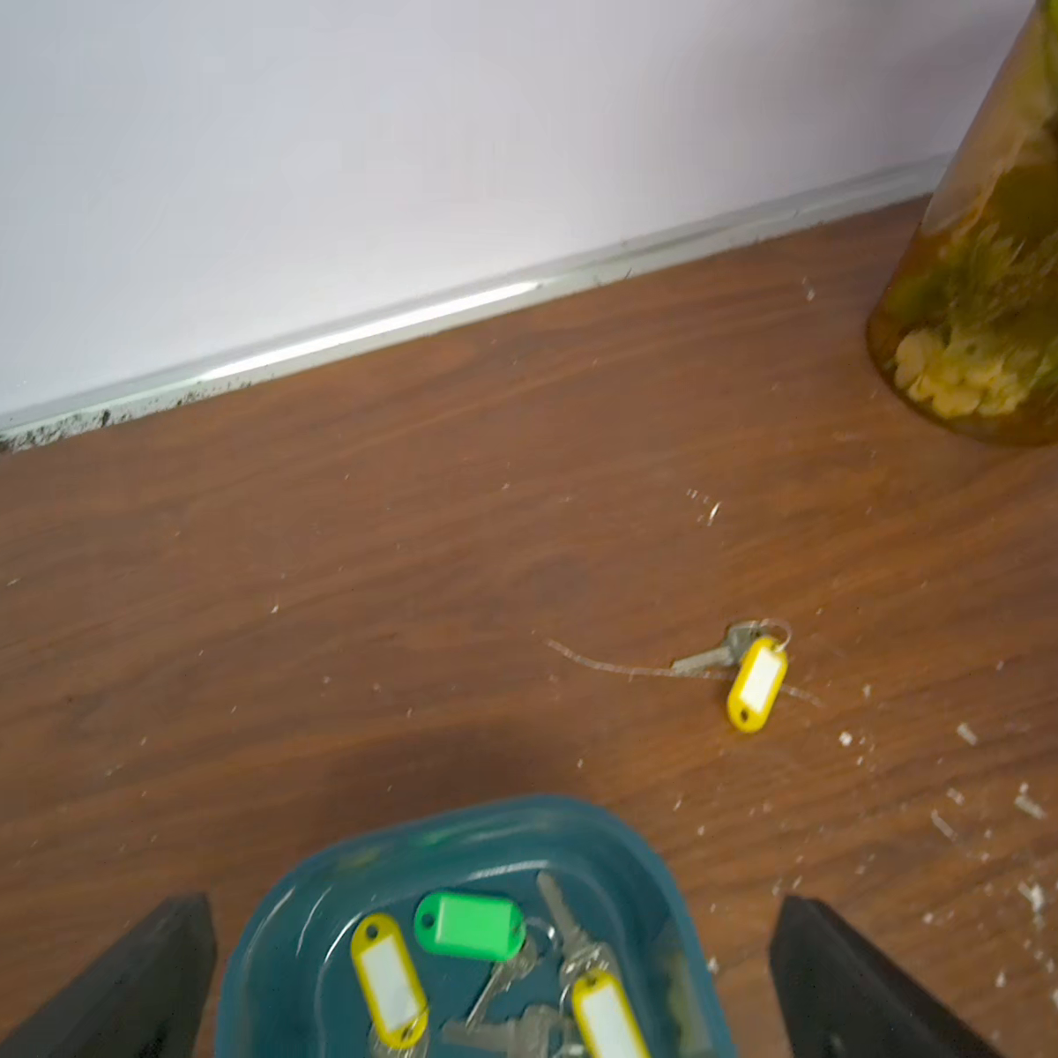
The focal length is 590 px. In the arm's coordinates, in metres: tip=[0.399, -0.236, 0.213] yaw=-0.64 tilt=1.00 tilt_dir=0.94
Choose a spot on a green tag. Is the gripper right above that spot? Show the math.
Green tag: pixel (470, 927)
Going straight down, the gripper lands at: (490, 922)
Error right in the image ≈ -0.009 m
Error up in the image ≈ -0.002 m
Image right, in the arm's axes = (cos(yaw), sin(yaw)) = (cos(-0.64), sin(-0.64)) = (0.802, -0.597)
Image up, in the arm's axes = (-sin(yaw), cos(yaw)) = (0.597, 0.802)
Move = error right × image right + error up × image up = -0.009 × (0.802, -0.597) + (-0.002) × (0.597, 0.802) = (-0.008, 0.004) m
Goal = tip + move = (0.399, -0.236) + (-0.008, 0.004) = (0.391, -0.232) m
Length of the move = √((-0.008)² + 0.004²) = 0.009 m
Lined up (within 0.02 m)? 0.009 < 0.02, so yes
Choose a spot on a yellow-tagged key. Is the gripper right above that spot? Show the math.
Yellow-tagged key: pixel (382, 960)
Going straight down, the gripper lands at: (490, 922)
Error right in the image ≈ -0.044 m
Error up in the image ≈ -0.013 m
Image right, in the arm's axes = (cos(yaw), sin(yaw)) = (cos(-0.64), sin(-0.64)) = (0.802, -0.597)
Image up, in the arm's axes = (-sin(yaw), cos(yaw)) = (0.597, 0.802)
Move = error right × image right + error up × image up = -0.044 × (0.802, -0.597) + (-0.013) × (0.597, 0.802) = (-0.043, 0.016) m
Goal = tip + move = (0.399, -0.236) + (-0.043, 0.016) = (0.356, -0.220) m
Length of the move = √((-0.043)² + 0.016²) = 0.046 m
Lined up (within 0.02 m)? 0.046 ≥ 0.02, so no
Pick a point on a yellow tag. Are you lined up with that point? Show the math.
Yellow tag: pixel (757, 685)
Going straight down, the gripper lands at: (490, 922)
Error right in the image ≈ 0.133 m
Error up in the image ≈ 0.094 m
Image right, in the arm's axes = (cos(yaw), sin(yaw)) = (cos(-0.64), sin(-0.64)) = (0.802, -0.597)
Image up, in the arm's axes = (-sin(yaw), cos(yaw)) = (0.597, 0.802)
Move = error right × image right + error up × image up = 0.133 × (0.802, -0.597) + 0.094 × (0.597, 0.802) = (0.163, -0.004) m
Goal = tip + move = (0.399, -0.236) + (0.163, -0.004) = (0.562, -0.240) m
Length of the move = √(0.163² + (-0.004)²) = 0.163 m
Lined up (within 0.02 m)? 0.163 ≥ 0.02, so no
